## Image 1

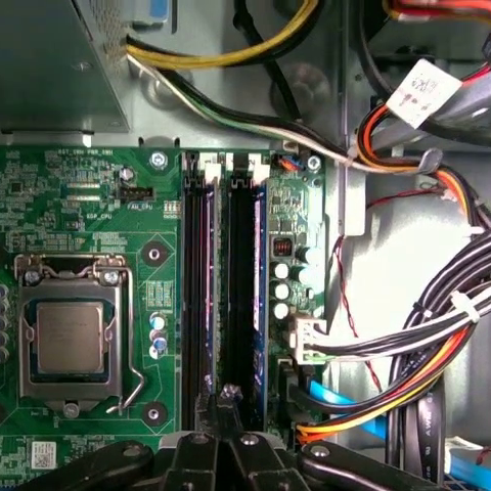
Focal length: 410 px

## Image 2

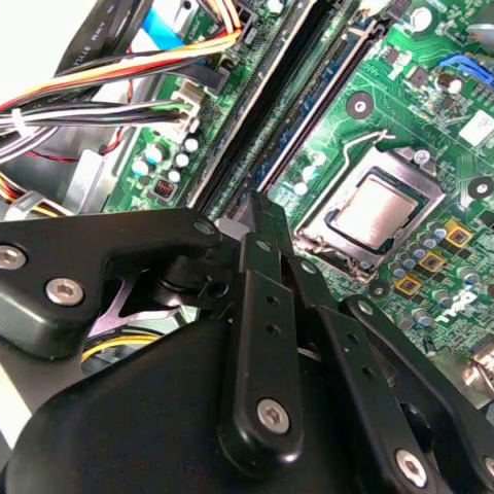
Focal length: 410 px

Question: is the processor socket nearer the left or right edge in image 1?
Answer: left

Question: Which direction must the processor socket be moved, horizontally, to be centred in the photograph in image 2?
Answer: left

